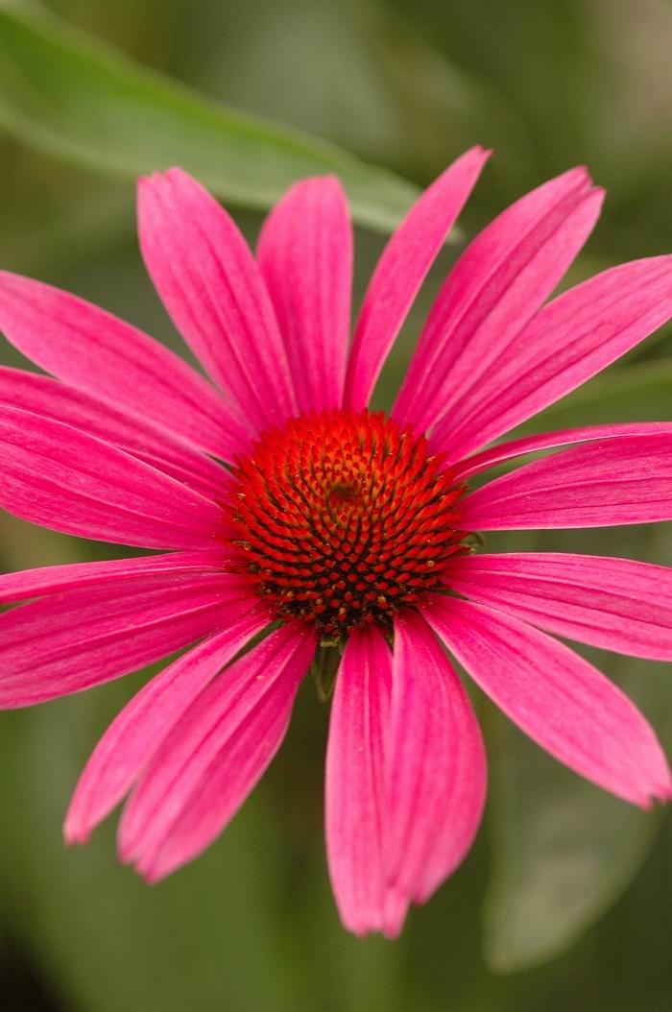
the spot at 660,697 depth (m): 0.224
the spiky disc floret depth (m): 0.220
the spot at 302,460 depth (m): 0.224
the spot at 259,169 depth (m): 0.238
